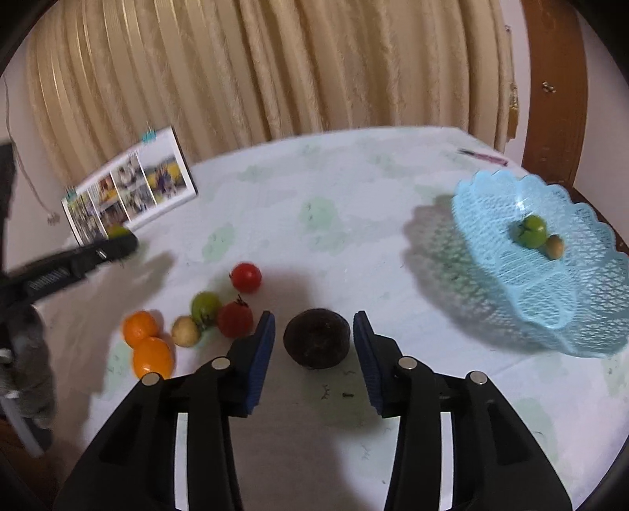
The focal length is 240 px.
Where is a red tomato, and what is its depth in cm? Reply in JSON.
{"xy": [246, 277], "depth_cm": 20.0}
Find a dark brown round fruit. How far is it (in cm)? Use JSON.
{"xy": [317, 338], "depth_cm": 13.0}
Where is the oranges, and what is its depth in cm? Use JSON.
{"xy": [152, 357], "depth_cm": 14.5}
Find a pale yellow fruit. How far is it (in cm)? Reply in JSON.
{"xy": [186, 331], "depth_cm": 16.6}
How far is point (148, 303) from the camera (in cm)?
22.3
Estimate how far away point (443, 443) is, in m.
0.094
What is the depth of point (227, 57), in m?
0.535
